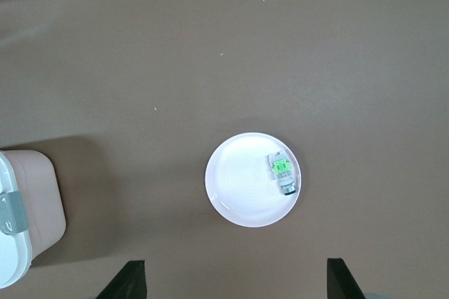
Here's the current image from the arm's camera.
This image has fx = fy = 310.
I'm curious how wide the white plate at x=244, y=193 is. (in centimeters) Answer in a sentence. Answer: The white plate at x=244, y=193 measures 18.2 centimeters across.
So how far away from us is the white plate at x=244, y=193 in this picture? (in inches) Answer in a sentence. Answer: The distance between the lens and the white plate at x=244, y=193 is 23.9 inches.
